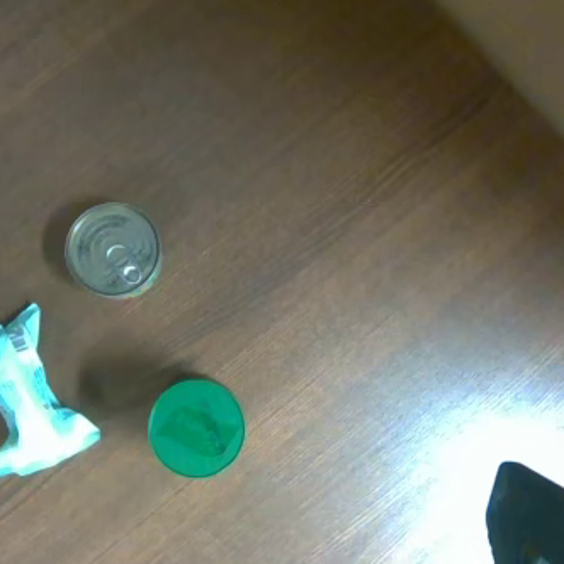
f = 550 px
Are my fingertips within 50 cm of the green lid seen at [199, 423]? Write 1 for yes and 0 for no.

1

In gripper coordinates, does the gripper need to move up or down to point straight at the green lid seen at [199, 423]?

down

